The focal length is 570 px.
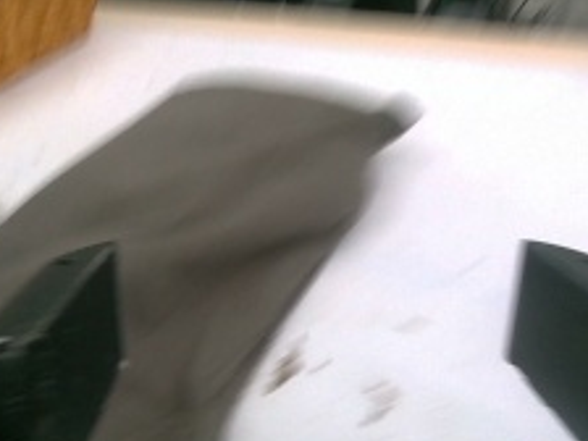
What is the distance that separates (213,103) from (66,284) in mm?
222

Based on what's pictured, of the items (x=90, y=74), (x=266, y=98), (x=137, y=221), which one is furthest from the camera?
(x=90, y=74)

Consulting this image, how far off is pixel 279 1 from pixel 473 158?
7.433 feet

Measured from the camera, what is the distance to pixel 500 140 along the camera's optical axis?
0.29 metres

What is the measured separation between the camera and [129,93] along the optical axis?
15.19 inches

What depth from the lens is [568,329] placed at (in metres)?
0.09

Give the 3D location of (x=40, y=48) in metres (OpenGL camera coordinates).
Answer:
(-0.195, 0.132, -0.432)

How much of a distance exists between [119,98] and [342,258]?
0.22 metres

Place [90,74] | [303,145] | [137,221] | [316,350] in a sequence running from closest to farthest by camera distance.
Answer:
[316,350] < [137,221] < [303,145] < [90,74]

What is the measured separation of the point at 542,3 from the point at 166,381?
2.17 meters

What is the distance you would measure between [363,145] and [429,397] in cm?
11.9

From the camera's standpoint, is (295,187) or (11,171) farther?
(11,171)

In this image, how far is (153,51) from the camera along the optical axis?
1.453 feet

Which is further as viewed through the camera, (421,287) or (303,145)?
(303,145)

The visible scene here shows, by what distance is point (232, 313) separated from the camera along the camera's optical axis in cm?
20.8

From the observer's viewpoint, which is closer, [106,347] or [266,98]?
[106,347]

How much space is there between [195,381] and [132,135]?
143 millimetres

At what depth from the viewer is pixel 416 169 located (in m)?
0.28

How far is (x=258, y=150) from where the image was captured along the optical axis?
246mm

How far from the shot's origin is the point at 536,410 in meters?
0.17

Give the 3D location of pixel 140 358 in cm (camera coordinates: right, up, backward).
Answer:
(-5.3, -4.8, -19.3)

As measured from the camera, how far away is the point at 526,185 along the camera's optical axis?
10.37 inches

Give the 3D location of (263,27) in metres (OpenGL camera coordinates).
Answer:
(-0.025, 0.153, -0.459)
